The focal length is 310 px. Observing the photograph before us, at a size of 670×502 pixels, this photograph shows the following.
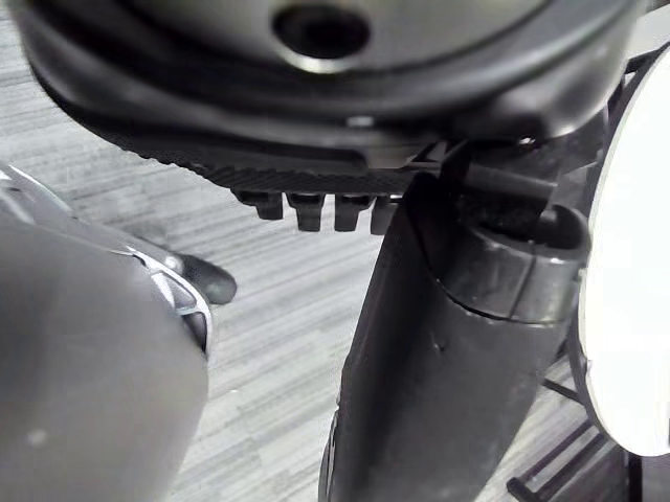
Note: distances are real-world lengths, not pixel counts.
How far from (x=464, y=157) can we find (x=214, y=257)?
1.985 ft

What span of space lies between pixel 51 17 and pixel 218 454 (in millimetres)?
786

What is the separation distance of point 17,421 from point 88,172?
20.18 inches

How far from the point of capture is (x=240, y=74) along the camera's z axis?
4.1 cm

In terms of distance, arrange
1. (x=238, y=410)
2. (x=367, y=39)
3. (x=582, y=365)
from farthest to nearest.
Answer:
(x=238, y=410) → (x=582, y=365) → (x=367, y=39)

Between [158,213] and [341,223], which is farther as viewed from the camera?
[158,213]

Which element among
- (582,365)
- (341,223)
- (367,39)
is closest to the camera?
(367,39)

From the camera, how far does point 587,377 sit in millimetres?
497

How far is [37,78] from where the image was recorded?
0.169ft

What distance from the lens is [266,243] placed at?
24.37 inches

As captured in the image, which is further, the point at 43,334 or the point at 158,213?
the point at 158,213

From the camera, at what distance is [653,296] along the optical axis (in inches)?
21.67

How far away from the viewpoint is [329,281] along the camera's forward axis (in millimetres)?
685

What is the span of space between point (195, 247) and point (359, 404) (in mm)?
591

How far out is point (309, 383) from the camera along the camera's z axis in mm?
716

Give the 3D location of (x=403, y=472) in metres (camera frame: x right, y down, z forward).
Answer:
(0.010, 0.037, 0.057)

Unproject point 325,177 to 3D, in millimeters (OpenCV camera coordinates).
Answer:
(-6, -25, 84)

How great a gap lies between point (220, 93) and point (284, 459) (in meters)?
0.84

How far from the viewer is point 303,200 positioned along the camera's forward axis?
0.11 m

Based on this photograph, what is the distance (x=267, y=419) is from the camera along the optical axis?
0.69 m

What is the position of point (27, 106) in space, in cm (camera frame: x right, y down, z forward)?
(-48.5, -25.2, 46.0)

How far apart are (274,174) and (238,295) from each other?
0.57 meters
